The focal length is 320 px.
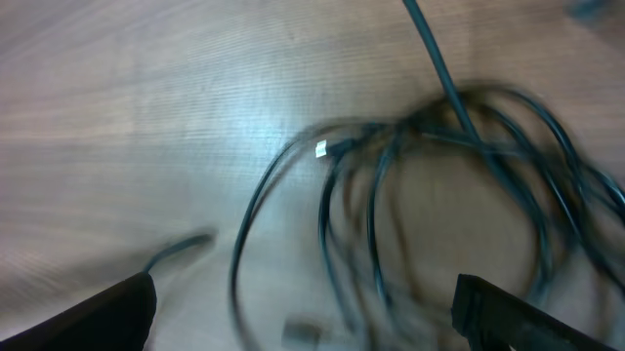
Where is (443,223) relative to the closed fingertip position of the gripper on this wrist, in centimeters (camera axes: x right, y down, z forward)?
(6.2, -1.2, 5.1)

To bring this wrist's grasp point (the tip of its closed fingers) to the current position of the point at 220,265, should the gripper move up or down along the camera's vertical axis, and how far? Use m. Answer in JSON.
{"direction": "down", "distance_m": 0.026}

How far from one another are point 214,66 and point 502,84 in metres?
0.18

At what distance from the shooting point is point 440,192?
148mm

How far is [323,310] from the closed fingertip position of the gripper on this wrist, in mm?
88

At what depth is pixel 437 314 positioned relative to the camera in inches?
5.71

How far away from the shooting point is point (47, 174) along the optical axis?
34.3cm

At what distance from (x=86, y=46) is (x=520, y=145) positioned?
0.39m

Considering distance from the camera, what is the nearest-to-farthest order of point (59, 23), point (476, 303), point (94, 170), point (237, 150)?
point (476, 303) → point (237, 150) → point (94, 170) → point (59, 23)

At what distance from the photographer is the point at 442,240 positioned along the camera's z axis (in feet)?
0.48

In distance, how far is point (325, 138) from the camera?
7.06 inches

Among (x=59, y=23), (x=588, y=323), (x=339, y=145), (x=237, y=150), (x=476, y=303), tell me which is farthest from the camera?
(x=59, y=23)

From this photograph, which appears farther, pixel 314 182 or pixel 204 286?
pixel 204 286

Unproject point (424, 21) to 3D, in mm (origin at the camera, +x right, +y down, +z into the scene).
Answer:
(57, -76, 157)

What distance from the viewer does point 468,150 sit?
0.471 ft

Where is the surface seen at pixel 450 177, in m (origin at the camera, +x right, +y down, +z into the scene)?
(0.065, 0.001, 0.146)

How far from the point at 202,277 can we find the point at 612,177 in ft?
0.74

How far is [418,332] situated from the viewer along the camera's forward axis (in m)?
0.15

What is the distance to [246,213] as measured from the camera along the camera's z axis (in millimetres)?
203

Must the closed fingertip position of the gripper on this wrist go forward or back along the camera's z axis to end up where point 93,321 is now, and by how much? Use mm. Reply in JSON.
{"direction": "back", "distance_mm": 27}

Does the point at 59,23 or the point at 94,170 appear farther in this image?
the point at 59,23

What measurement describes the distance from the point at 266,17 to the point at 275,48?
0.081 ft

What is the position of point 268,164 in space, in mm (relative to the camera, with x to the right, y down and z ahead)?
(-26, -7, 198)

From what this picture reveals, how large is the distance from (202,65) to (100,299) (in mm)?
197

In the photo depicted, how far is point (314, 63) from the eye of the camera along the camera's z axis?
186mm

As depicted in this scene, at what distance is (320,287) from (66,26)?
39.3cm

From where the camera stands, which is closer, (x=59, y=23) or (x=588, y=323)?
(x=588, y=323)
